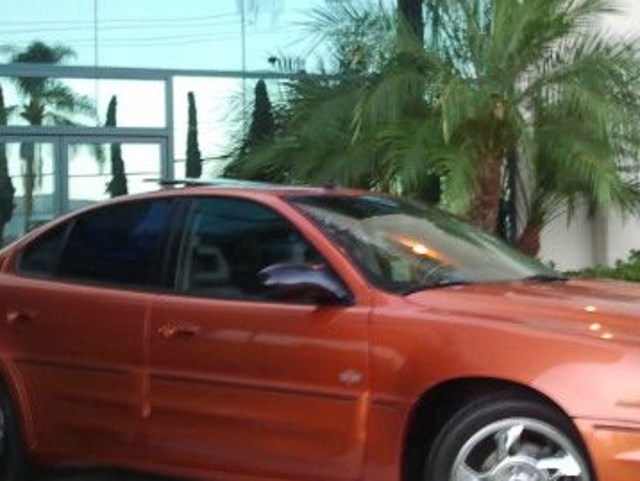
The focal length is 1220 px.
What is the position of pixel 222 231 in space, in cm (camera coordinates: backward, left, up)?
(-553, 44, 4)

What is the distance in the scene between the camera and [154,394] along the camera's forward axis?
537 centimetres

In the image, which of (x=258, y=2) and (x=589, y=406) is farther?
(x=258, y=2)

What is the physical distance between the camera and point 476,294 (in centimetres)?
484

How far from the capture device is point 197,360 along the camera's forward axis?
17.2ft

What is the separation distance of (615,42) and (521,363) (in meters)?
8.36

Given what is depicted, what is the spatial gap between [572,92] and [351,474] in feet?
22.7

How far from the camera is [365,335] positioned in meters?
4.77

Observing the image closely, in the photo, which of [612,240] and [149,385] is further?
[612,240]

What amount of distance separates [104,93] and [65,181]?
100cm

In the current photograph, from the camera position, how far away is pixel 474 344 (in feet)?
14.7

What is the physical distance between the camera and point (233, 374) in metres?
5.11

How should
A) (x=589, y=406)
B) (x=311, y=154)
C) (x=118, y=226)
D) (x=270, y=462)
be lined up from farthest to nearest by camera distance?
(x=311, y=154), (x=118, y=226), (x=270, y=462), (x=589, y=406)

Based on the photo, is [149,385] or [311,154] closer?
[149,385]

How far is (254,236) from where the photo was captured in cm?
541

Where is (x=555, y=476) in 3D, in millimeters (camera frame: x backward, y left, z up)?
(-4352, -844, -847)

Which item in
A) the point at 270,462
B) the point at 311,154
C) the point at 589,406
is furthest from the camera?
the point at 311,154

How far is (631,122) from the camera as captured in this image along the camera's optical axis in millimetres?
11370

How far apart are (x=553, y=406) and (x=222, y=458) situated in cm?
150

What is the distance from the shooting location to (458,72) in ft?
36.2

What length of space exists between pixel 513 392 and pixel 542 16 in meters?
6.97

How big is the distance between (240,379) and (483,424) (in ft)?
3.66

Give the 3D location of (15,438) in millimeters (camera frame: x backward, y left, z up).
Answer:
(-5983, 1468, -957)
